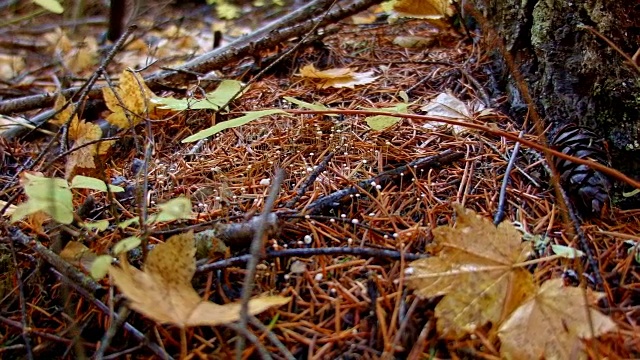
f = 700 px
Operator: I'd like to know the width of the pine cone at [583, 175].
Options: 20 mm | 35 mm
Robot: 35 mm
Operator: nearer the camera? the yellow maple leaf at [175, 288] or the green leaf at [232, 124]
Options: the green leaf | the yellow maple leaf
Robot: the yellow maple leaf
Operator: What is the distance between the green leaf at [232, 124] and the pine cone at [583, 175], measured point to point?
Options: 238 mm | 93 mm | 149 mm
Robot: 238 mm
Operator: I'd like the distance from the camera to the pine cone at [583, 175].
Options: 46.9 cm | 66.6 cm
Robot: 46.9 cm
